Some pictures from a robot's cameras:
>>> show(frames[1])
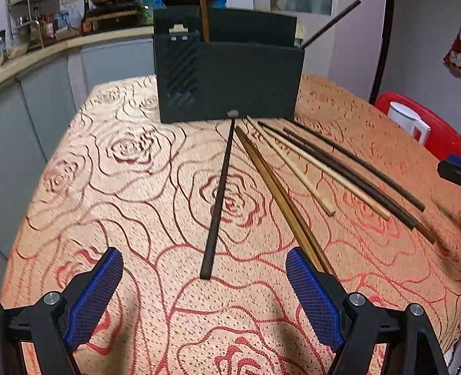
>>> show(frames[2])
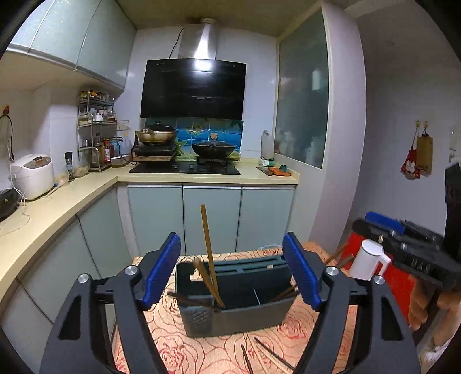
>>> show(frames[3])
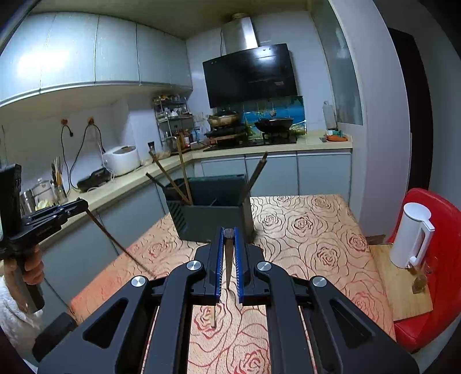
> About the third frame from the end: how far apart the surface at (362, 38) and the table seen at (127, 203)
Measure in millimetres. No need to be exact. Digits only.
1184
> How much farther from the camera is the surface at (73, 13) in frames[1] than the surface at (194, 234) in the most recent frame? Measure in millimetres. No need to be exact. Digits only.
526
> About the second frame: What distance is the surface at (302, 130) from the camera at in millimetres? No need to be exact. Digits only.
1099
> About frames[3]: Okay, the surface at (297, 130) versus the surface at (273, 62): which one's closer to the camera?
surface at (273, 62)
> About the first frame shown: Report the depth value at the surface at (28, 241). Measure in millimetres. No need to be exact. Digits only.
148
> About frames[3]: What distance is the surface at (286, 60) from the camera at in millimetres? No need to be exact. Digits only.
1194
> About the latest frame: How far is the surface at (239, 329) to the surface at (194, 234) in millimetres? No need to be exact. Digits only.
287
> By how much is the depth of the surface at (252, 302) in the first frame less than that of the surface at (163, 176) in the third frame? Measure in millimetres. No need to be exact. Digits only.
965
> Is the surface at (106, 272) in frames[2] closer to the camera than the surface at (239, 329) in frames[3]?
No.
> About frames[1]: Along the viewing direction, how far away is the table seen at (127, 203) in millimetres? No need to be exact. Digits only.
199
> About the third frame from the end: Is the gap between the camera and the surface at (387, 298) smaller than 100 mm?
No.
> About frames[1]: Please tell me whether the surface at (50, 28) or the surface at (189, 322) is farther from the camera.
surface at (50, 28)
